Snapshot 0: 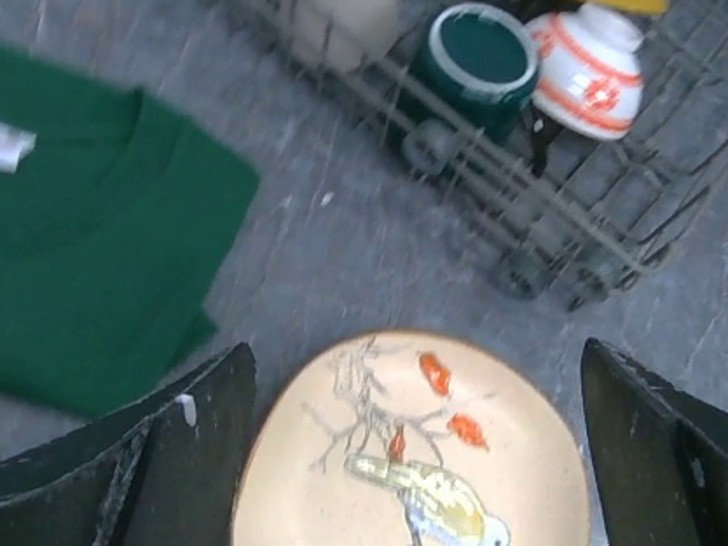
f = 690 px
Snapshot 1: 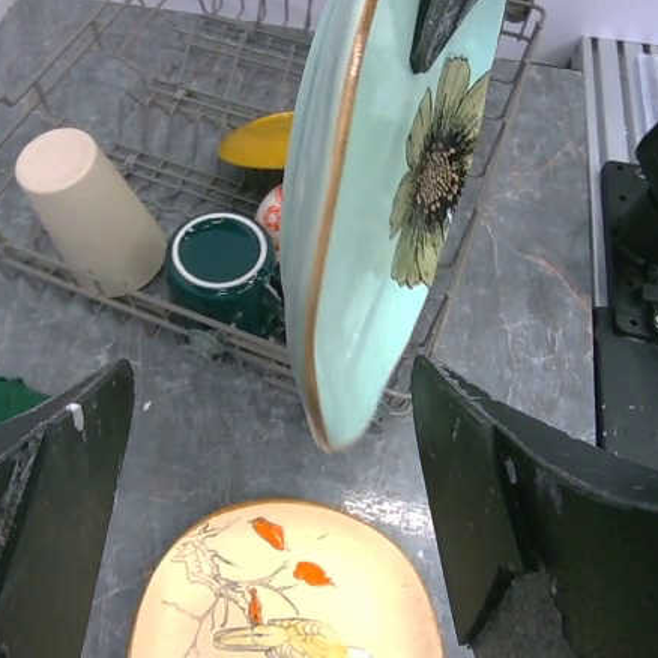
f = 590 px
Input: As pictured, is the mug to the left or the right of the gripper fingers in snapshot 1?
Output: Left.
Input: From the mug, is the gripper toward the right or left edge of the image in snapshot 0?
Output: Left.
